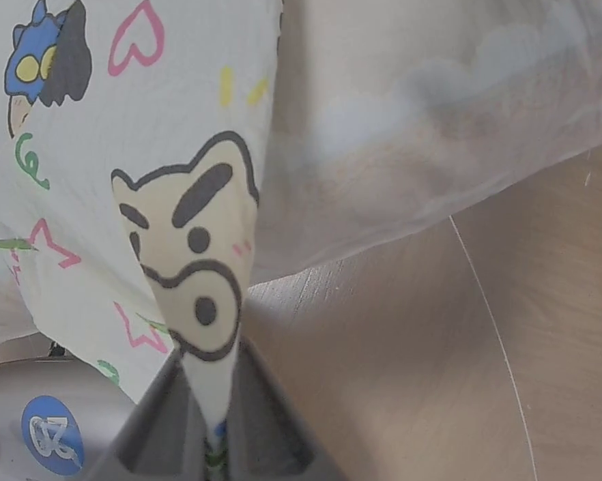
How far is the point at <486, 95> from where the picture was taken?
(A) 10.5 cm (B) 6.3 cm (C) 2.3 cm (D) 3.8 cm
A
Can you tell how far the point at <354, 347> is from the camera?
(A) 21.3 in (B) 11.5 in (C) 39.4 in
A
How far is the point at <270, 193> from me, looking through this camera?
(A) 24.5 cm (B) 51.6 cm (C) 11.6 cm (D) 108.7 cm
C
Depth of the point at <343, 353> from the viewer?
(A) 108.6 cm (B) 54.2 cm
B
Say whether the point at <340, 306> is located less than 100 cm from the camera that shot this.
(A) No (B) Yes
B
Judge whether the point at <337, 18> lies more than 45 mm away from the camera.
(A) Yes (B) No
A
